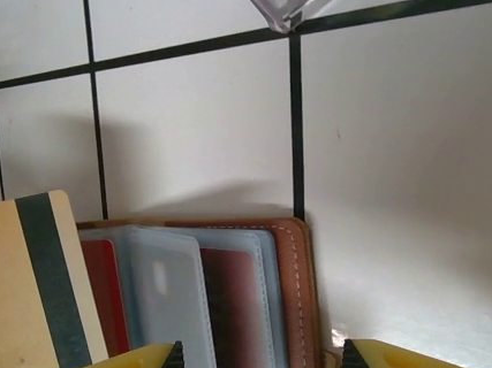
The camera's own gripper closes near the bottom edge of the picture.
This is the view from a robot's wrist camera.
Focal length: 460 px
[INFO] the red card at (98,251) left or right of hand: left
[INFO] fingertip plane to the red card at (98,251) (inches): 3.3
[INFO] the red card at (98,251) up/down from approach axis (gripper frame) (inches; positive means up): -1.0
